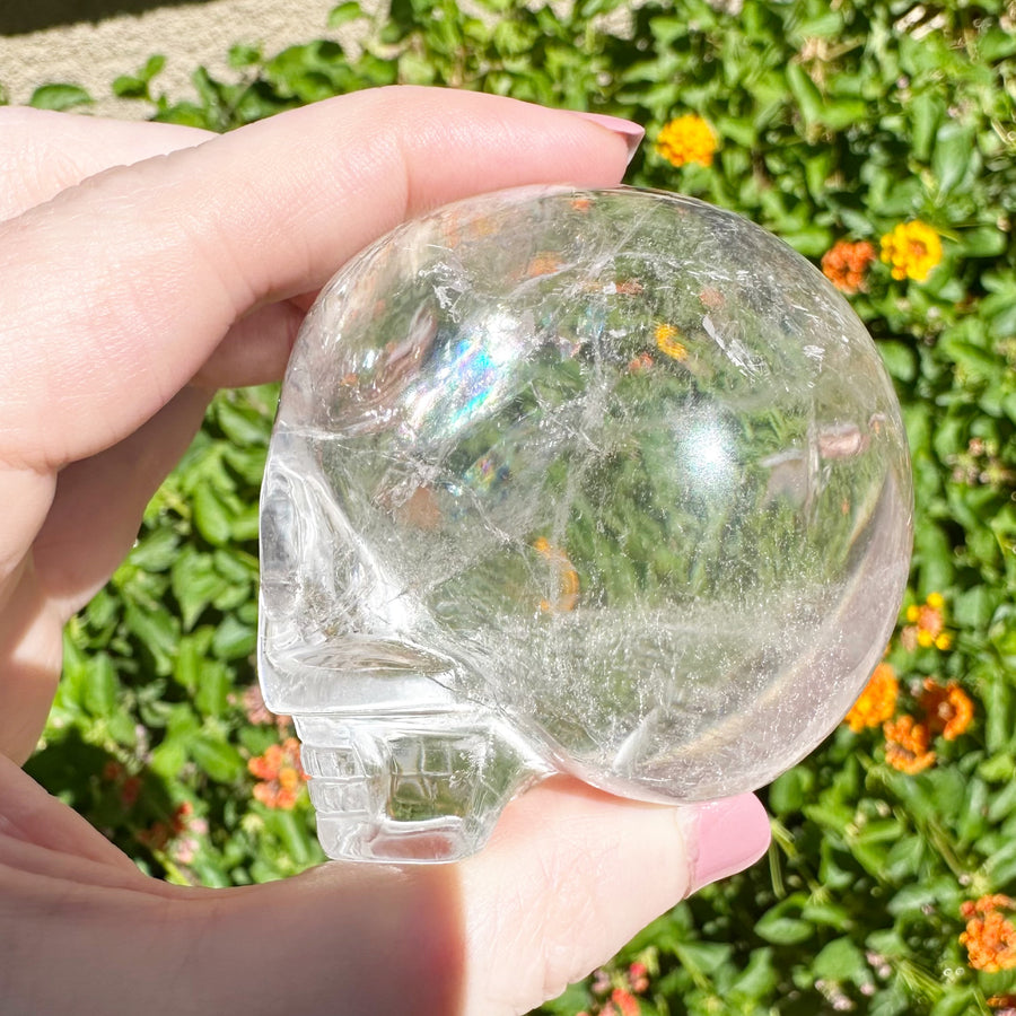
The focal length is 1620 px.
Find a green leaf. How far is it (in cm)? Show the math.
Location: (195, 584)
Edge pixels: (189, 630), (196, 550)
Size in the image = √((196 − 189)² + (630 − 550)²) = 80 px
True size ≈ 3.3 cm
Depth = focal length × true size ÷ size in the image = 1620 × 3.3 ÷ 80 = 66.8 cm
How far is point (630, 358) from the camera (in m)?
0.427
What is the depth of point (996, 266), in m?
0.696
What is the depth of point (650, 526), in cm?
42.0
